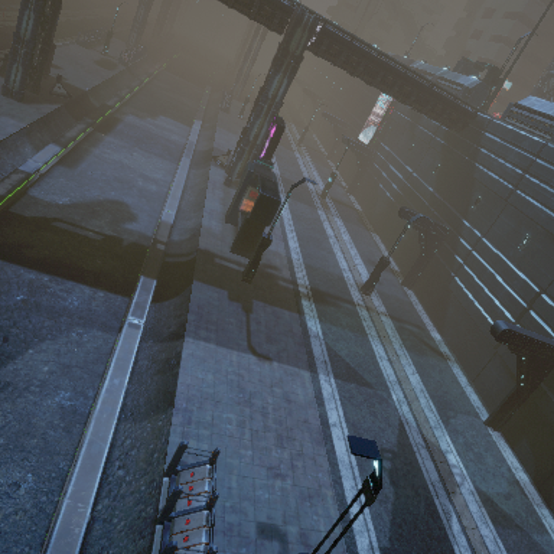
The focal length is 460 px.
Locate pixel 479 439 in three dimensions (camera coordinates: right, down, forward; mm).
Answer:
(8712, 6909, 19203)

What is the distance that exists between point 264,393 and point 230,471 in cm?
352

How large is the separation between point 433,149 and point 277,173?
44.2 ft

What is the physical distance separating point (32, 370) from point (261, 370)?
7136 millimetres

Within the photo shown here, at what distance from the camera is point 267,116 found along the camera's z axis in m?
32.0

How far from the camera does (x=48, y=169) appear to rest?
25.1 meters

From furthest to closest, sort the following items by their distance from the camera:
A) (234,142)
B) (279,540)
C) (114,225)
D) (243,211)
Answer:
(234,142) → (243,211) → (114,225) → (279,540)

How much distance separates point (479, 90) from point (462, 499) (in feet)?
96.3

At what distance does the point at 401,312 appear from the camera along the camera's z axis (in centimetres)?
2689

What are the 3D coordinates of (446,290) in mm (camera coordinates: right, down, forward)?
(10461, 809, 27412)

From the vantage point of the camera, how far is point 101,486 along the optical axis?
40.6ft

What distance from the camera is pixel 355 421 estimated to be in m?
16.8

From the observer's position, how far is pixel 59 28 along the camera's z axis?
50.4 meters

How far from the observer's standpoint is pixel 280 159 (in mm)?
45362

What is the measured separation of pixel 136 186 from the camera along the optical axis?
28.3 meters

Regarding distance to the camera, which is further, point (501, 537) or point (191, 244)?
point (191, 244)

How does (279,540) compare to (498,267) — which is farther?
(498,267)

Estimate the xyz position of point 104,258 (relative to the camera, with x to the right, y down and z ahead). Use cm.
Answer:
(-731, -83, 2076)

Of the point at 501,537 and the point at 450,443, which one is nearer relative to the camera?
the point at 501,537

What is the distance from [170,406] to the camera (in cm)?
1425

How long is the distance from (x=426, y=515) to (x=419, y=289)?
17.8m

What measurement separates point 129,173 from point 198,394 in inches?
745

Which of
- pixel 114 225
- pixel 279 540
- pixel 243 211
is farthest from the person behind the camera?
pixel 243 211
